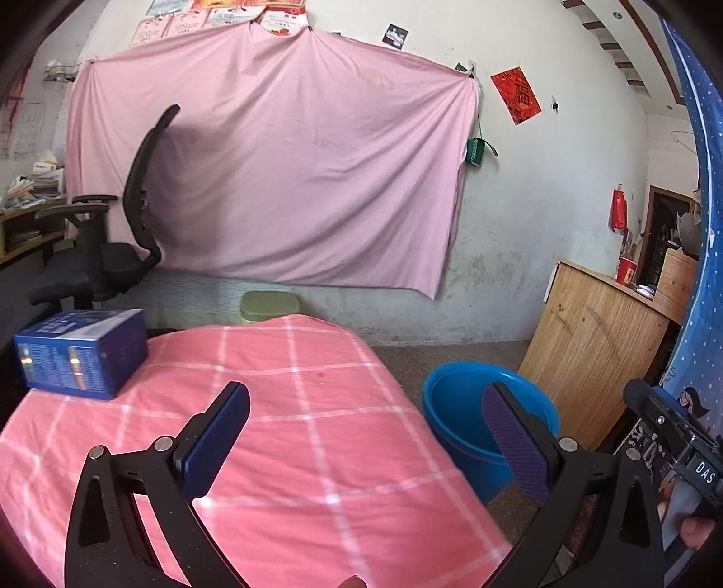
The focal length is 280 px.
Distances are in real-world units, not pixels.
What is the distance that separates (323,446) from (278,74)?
1235 millimetres

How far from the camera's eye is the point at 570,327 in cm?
63.1

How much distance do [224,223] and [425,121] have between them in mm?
971

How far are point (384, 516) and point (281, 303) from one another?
37.32 inches

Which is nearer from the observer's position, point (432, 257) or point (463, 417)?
point (463, 417)

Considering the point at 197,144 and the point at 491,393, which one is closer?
the point at 491,393

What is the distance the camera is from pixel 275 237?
1.066m

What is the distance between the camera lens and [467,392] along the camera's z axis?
556 mm

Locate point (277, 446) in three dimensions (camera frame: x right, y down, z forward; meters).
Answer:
(-0.082, 0.135, 0.234)

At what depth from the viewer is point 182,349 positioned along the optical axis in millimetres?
345

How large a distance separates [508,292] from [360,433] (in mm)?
1656

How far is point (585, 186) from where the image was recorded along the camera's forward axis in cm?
148.8

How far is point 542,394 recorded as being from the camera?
0.458 meters

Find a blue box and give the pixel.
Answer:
[82,353]

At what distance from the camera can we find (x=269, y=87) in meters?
0.809

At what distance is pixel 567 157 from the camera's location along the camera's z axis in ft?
4.401

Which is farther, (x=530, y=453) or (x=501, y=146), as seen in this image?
(x=501, y=146)

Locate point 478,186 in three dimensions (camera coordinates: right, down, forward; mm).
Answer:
(601, -619, 1265)
